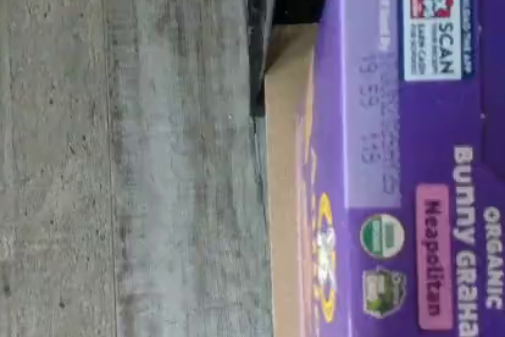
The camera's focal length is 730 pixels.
If someone slid the purple box seen at 422,139 over to the pink label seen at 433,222, would it travel up or down in the frame?
A: up
B: down
B
State which way the pink label must move sideways for it to be horizontally centred in the photo.
A: right
B: left
B
